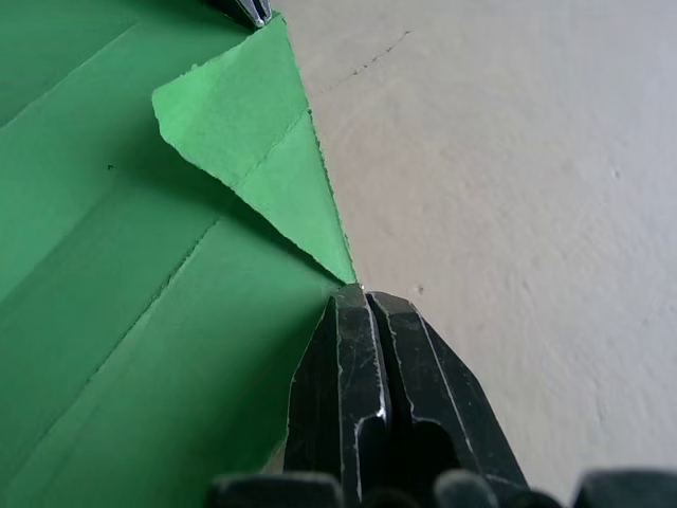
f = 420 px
**Tell me the distance from the viewpoint to pixel 626,52.
A: 25.3 cm B: 14.4 cm C: 8.2 cm D: 44.4 cm**
B: 14.4 cm

**Camera distance of pixel 102,417?
A: 18.0 cm B: 8.8 cm**
B: 8.8 cm

**Estimate, in the real 3D scene, the distance from pixel 384,323 to pixel 626,52.
A: 4.2 cm B: 14.2 cm C: 7.8 cm**
B: 14.2 cm

**If you measured straight from pixel 562,401 to pixel 370,118 with a ruler, what would you get?
A: 9.4 cm B: 20.0 cm**
A: 9.4 cm

**From where this photo was taken, how far away is pixel 384,323?
A: 3.4 cm B: 1.6 cm C: 7.6 cm D: 16.6 cm**
C: 7.6 cm

**Next: depth of pixel 370,118 minus depth of pixel 562,401.
A: 3.6 cm B: 7.2 cm**
A: 3.6 cm

